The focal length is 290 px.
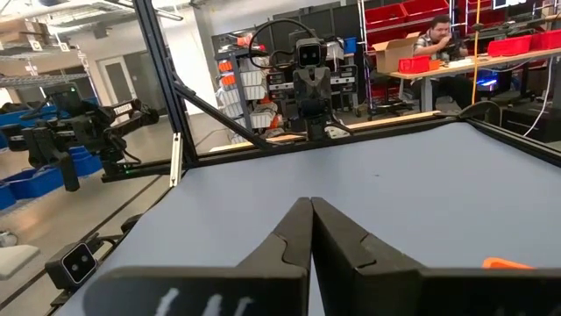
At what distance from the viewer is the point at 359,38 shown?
3.703 m

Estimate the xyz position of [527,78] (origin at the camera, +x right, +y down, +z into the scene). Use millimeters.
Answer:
(2665, -883, 3053)

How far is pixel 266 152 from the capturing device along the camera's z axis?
749 mm

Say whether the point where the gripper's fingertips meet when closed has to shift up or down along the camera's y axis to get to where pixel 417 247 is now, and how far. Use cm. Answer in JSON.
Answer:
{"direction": "down", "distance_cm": 8.5}

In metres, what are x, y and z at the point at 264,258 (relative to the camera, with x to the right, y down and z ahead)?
(-0.004, 0.021, 0.061)

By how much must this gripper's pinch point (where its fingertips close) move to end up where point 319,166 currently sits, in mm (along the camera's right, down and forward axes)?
(72, -5, 510)

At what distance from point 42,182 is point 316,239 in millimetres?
3535

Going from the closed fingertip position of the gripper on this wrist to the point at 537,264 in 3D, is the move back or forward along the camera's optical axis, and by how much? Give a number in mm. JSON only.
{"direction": "forward", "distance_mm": 170}

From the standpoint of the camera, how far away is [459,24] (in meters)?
3.300

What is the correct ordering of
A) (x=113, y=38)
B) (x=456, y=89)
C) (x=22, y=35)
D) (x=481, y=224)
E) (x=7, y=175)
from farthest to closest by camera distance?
(x=113, y=38)
(x=22, y=35)
(x=7, y=175)
(x=456, y=89)
(x=481, y=224)

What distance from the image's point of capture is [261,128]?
9.766ft

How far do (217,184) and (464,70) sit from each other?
220.3 cm

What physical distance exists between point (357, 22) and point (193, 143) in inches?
140.88

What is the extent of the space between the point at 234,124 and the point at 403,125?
0.439 metres

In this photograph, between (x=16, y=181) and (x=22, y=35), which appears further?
(x=22, y=35)

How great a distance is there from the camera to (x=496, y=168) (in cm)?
46.9

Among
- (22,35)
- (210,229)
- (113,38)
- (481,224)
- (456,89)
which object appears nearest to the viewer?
(481,224)

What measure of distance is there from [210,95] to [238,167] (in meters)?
4.311

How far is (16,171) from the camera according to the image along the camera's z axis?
2879 millimetres

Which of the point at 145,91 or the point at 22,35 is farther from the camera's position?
the point at 145,91

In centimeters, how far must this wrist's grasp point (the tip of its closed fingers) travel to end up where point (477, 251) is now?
29.8

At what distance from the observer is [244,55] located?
257.2 cm

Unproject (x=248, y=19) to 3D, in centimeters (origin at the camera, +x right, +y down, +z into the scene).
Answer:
(-50.5, -212.8, 429.7)

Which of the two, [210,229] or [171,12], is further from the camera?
[171,12]

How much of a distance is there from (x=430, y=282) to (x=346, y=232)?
0.040m

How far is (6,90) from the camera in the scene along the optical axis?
2.945m

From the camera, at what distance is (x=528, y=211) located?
0.357 meters
